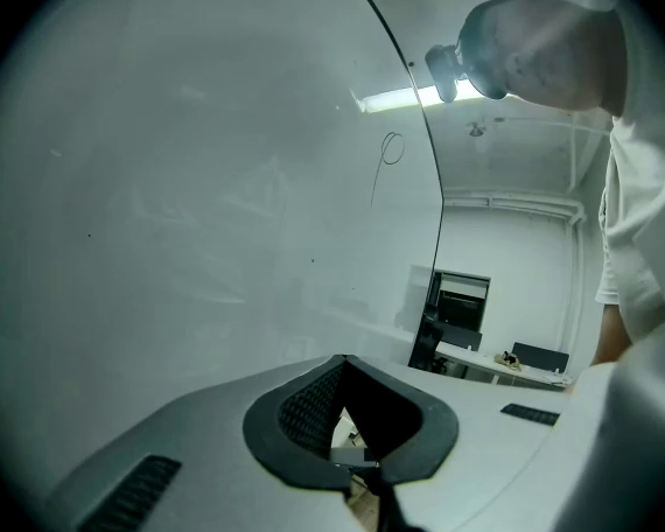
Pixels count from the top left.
- checking depth order, the surface at (443, 258) or the surface at (246, 310) nearer the camera?
= surface at (246, 310)
- How far is the surface at (443, 258) from the surface at (460, 356), in metres?
= 1.48
- Depth comparison between the surface at (445, 286) and the surface at (460, 356): which is farther?
= surface at (445, 286)
